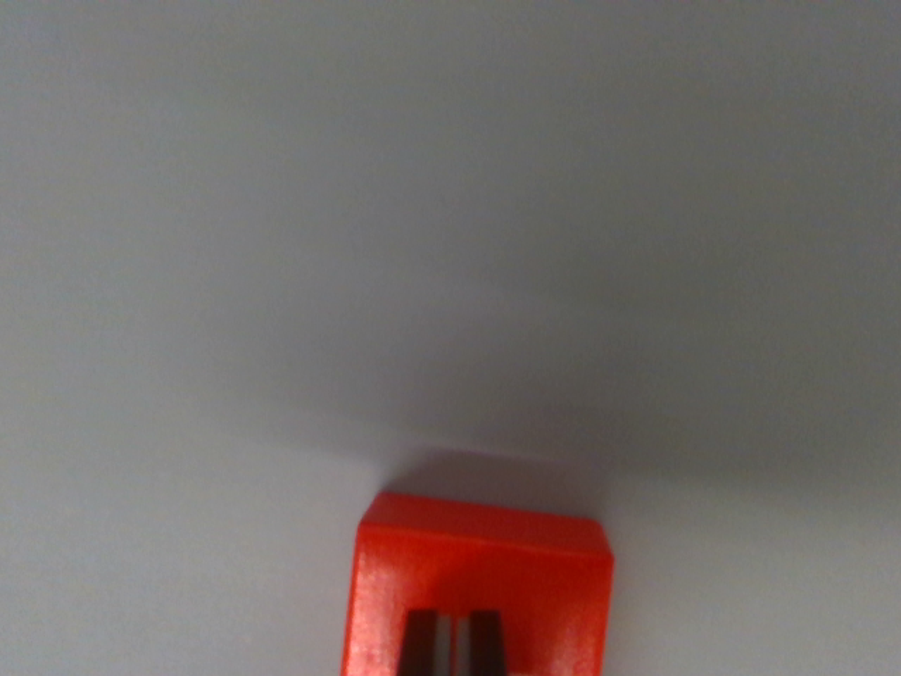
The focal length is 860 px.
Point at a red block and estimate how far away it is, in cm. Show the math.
Pixel: (479, 564)
Edges: (352, 582), (607, 611)
Size in pixels = √((607 - 352)² + (611 - 582)²) = 257 px
Physical size ≈ 4.3 cm
Distance = focal length × physical size / size in pixels = 860 × 4.3 / 257 = 14.4 cm
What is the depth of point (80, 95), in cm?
16.3
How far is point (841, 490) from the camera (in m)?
0.162
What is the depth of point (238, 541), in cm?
17.0
